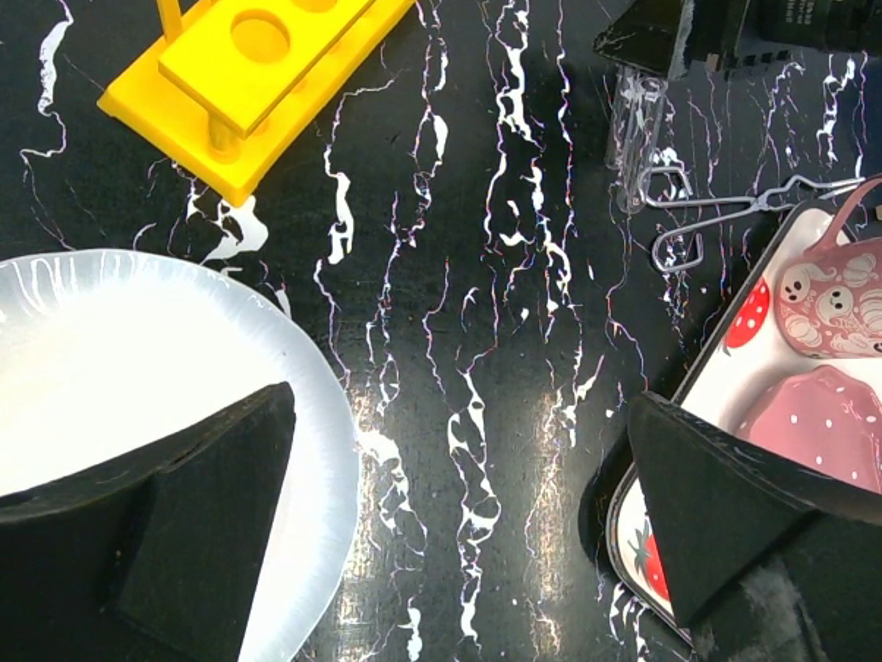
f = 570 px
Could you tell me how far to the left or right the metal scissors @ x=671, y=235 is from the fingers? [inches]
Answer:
Right: 5.8 in
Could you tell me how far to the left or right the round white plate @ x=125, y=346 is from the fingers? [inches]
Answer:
Left: 6.0 in
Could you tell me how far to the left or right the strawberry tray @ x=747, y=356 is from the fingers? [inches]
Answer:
Right: 8.4 in
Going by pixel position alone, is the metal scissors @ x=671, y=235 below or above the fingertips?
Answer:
Above
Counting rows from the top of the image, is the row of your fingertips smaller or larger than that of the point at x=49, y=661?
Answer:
Smaller
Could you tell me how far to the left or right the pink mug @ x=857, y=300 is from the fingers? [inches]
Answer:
Right: 10.4 in
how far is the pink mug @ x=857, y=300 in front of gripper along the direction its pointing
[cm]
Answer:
Around 18.5 cm
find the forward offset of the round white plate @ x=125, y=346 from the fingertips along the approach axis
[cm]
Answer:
Around 7.5 cm
